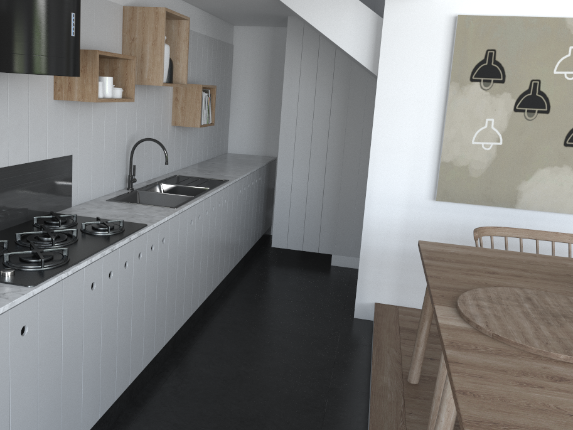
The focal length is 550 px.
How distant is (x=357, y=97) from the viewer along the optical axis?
5.03 metres

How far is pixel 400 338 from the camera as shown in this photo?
356 cm

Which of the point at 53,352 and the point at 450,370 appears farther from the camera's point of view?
the point at 53,352

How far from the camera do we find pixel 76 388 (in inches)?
87.8

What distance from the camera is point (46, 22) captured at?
2.02m

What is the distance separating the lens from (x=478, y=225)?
389 centimetres

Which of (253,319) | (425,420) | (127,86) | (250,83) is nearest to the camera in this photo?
(425,420)

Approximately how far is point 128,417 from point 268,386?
2.57 ft

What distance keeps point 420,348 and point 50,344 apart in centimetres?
183

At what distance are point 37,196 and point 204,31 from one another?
2.81 meters

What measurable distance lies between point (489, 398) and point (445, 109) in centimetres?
267

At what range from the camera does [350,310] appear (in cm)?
431

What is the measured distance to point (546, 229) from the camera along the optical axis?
383cm

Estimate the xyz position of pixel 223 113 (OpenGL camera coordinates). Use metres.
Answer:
(-0.68, 1.09, -5.89)

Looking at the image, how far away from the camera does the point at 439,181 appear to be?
382 centimetres

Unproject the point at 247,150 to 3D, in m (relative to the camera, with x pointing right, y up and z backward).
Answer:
(-0.44, 0.72, -6.18)

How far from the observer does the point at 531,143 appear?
3676 mm

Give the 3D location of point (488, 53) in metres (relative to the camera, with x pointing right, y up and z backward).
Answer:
(1.29, 1.04, -3.61)

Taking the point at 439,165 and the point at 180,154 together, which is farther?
the point at 180,154

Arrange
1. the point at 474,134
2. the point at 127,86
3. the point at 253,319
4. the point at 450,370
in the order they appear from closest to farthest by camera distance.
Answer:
the point at 450,370 → the point at 127,86 → the point at 474,134 → the point at 253,319

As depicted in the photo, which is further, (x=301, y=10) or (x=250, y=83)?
(x=250, y=83)

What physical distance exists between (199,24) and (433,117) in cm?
229

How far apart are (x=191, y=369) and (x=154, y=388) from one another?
0.28 meters
